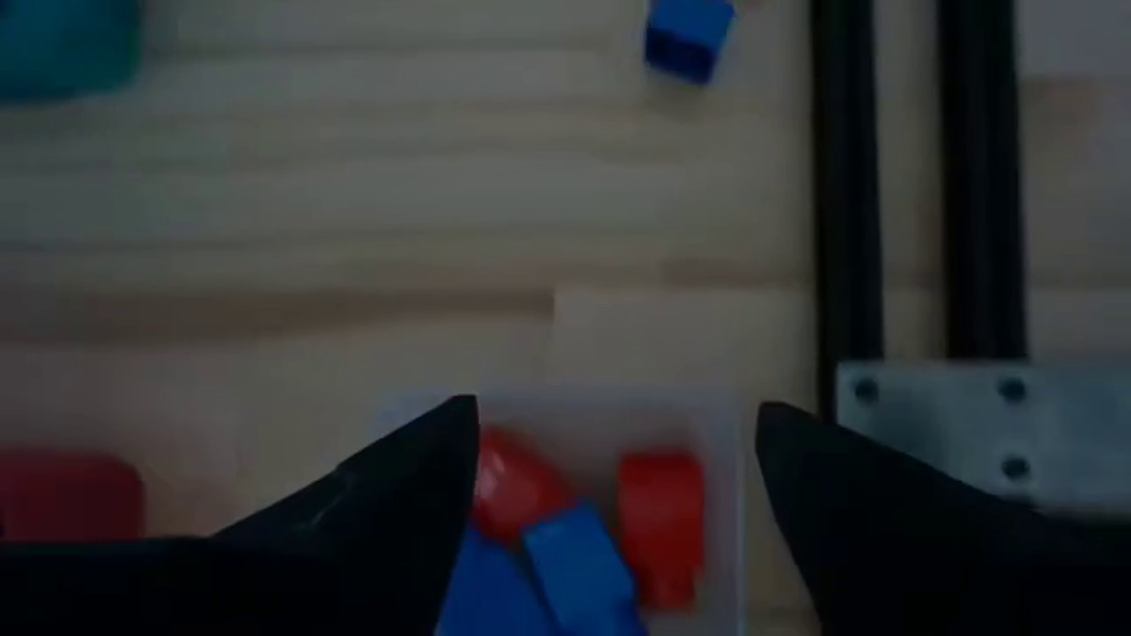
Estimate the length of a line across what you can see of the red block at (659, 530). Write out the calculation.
Physical size ≈ 3.1 cm
Opposite edges: (622, 530), (702, 530)
Size in the image = 702 - 622 = 80 px
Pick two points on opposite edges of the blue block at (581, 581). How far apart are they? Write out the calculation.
Physical size ≈ 3.1 cm
Opposite edges: (545, 598), (622, 564)
Size in the image = √((622 - 545)² + (598 - 564)²) = 84 px
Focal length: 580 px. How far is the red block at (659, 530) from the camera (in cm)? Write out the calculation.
Distance = focal length × physical size / size in the image = 580 × 3.1 / 80 = 22.5 cm
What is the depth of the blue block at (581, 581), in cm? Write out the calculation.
Distance = focal length × physical size / size in the image = 580 × 3.1 / 84 = 21.4 cm
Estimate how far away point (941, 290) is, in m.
0.246
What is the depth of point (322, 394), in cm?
26.9
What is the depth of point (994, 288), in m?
0.230
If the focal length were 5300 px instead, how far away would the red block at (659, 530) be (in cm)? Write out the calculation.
Distance = focal length × physical size / size in the image = 5300 × 3.1 / 80 = 205.4 cm
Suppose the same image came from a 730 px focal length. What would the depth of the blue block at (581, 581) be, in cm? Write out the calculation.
Distance = focal length × physical size / size in the image = 730 × 3.1 / 84 = 26.9 cm
